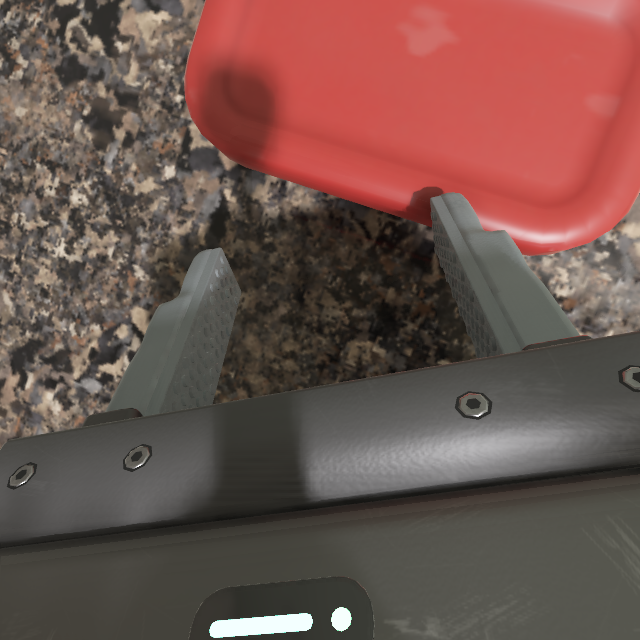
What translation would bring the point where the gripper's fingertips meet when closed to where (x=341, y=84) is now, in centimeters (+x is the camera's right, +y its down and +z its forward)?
(0.5, -6.2, 1.0)

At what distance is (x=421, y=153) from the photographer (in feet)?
0.515

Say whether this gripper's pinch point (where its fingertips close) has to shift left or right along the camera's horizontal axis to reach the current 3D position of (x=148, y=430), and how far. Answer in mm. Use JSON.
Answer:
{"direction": "left", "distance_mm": 31}

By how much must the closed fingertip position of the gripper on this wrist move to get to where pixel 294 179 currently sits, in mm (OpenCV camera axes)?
(-13, -30, 20)

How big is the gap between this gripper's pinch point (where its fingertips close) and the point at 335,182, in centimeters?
2.7

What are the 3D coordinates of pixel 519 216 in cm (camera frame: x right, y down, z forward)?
(6.8, -3.6, 14.9)

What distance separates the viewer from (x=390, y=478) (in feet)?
0.176

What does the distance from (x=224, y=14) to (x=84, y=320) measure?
0.177 metres

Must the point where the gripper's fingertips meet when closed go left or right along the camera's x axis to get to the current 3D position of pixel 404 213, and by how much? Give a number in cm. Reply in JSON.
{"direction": "right", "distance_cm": 2.9}

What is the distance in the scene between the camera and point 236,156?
0.166 metres

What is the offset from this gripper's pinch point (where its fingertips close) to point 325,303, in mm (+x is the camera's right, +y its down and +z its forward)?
(0, 16, 79)

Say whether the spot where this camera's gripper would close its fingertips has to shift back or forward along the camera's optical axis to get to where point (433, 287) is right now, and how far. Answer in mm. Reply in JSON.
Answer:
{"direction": "forward", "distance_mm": 70}

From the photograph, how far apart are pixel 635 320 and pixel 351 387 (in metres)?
0.202

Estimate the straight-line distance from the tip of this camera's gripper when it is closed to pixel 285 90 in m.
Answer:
0.065

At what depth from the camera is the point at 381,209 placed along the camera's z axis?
17.0cm

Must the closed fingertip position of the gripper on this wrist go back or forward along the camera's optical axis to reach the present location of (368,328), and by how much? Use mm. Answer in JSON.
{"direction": "forward", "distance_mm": 76}

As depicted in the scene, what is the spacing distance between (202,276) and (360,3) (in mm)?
116

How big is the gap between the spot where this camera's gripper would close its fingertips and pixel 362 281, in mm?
78

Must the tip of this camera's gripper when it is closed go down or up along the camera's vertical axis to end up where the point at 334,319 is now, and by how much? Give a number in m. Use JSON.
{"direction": "down", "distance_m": 0.025}

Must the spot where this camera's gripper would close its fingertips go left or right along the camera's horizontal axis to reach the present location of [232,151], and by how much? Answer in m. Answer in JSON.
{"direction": "left", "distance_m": 0.036}
